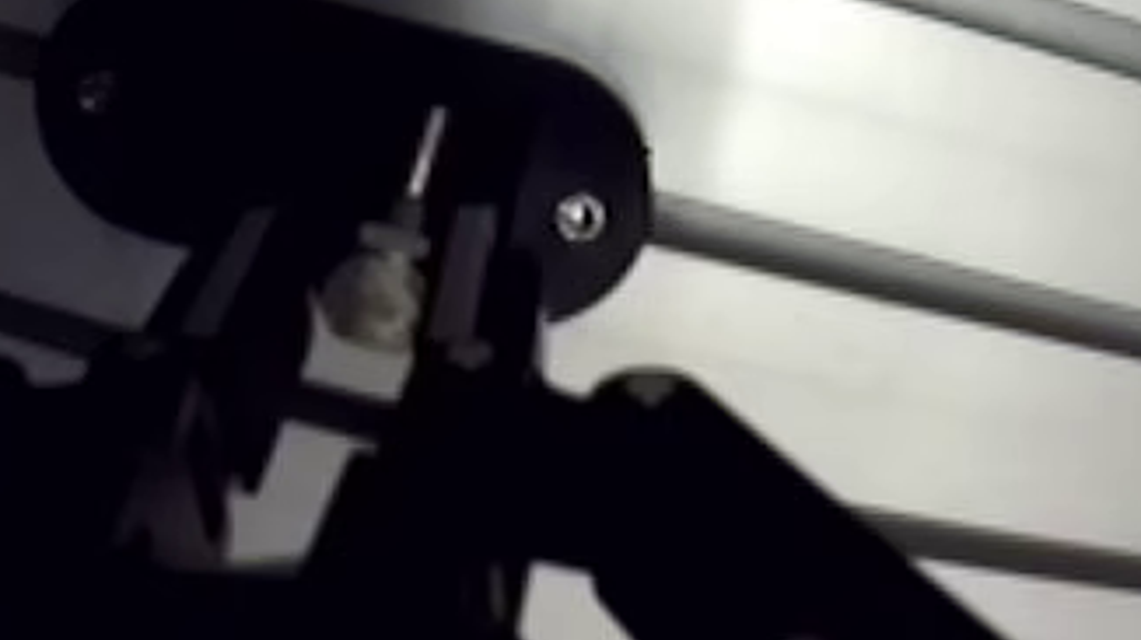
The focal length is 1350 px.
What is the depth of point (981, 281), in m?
0.236
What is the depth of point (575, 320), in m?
0.231
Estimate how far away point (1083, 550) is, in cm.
25.0
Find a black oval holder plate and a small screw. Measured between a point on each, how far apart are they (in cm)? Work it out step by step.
Black oval holder plate: at (239, 96), depth ~ 21.1 cm
Small screw: at (582, 215), depth ~ 21.7 cm
Offset across the image ~ 5.8 cm
Depth offset = 21.7 - 21.1 = 0.6 cm
Distance = sqrt(offset across the image**2 + depth offset**2) = sqrt(5.8**2 + 0.6**2) = 5.8 cm
